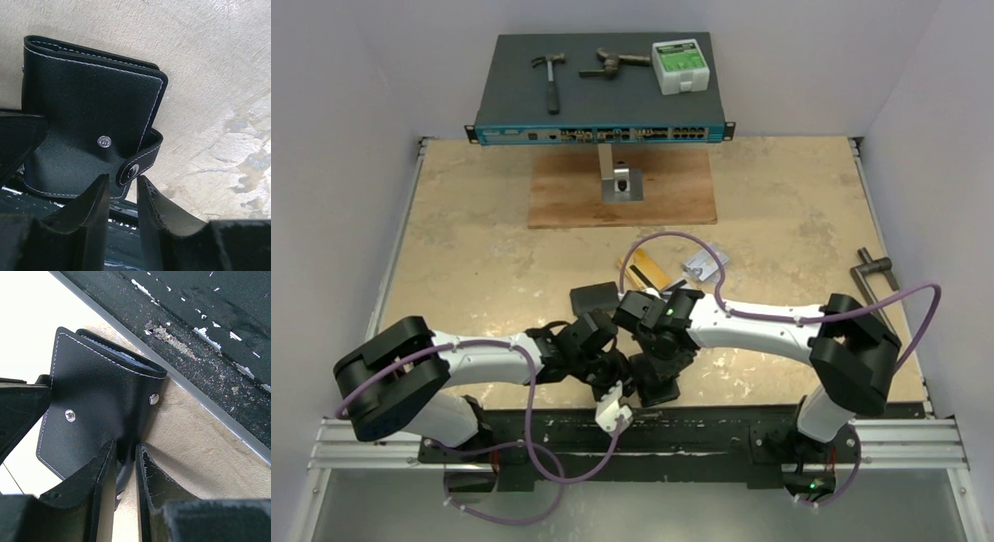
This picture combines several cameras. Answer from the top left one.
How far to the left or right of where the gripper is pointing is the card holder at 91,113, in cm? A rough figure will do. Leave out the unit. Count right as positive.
-2
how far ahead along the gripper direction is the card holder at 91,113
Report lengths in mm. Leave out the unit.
25
